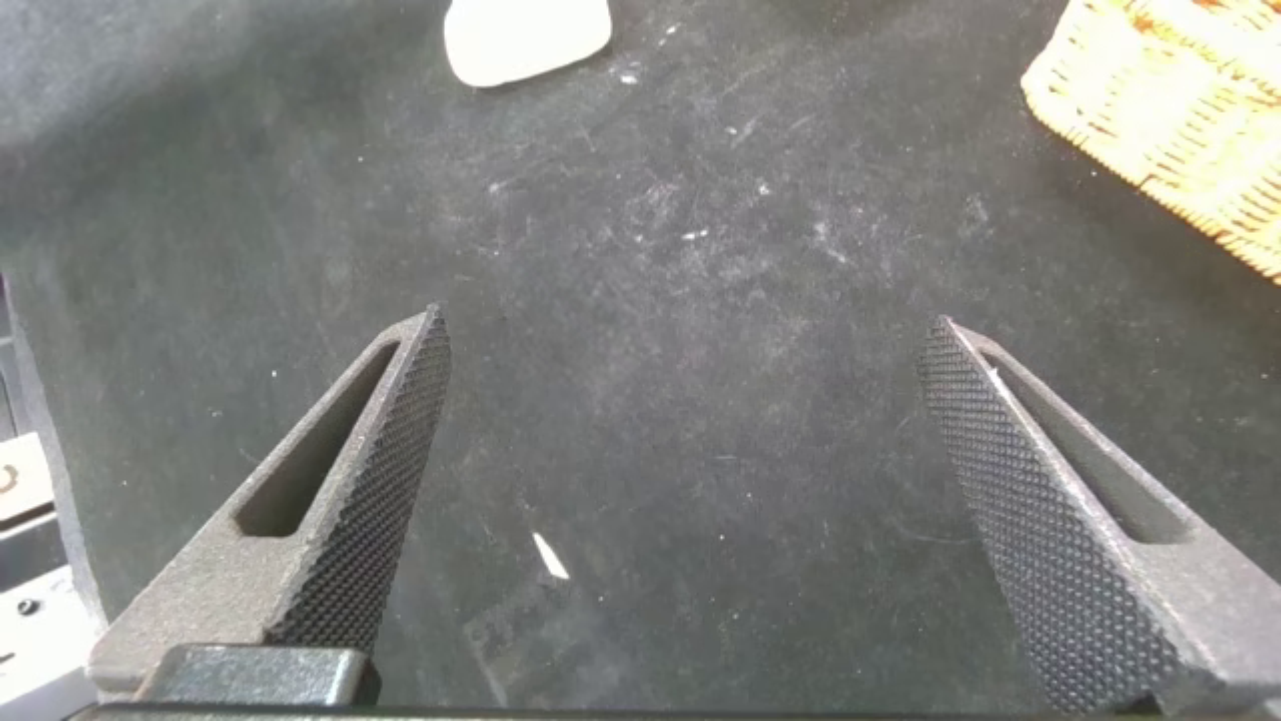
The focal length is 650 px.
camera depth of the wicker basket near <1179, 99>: 22.1 cm.
